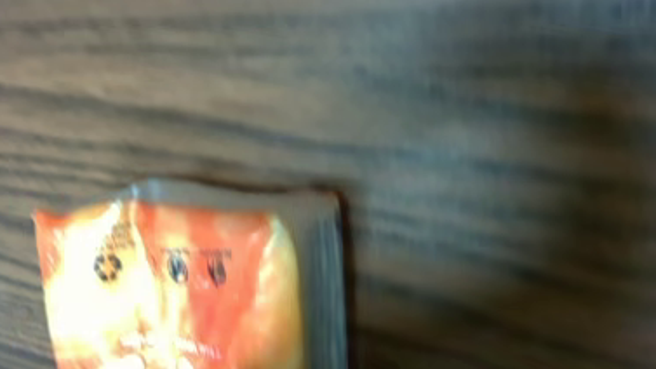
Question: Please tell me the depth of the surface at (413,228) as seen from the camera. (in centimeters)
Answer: About 9.9 cm.

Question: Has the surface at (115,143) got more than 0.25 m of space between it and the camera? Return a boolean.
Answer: false

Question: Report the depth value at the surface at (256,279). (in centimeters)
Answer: Somewhere near 9.3 cm.

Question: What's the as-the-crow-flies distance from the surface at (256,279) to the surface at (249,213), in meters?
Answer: About 0.012 m.

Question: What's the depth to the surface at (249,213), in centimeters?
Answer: 9.9 cm or so.

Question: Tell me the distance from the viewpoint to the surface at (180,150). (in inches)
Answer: Estimated at 4.4 in.

